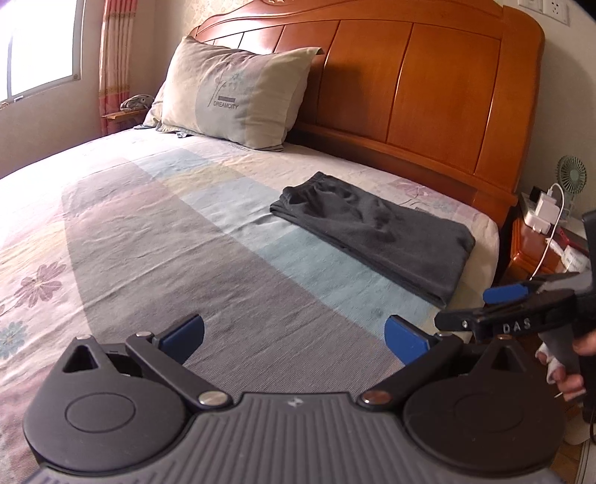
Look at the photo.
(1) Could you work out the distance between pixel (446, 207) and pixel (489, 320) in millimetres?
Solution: 477 mm
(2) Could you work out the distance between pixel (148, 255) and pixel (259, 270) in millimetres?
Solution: 168 mm
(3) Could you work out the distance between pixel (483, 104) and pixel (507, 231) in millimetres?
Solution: 317 mm
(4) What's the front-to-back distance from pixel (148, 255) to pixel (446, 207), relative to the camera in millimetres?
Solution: 190 mm
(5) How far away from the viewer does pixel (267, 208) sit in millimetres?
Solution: 491 mm
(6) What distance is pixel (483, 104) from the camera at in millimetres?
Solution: 475 mm
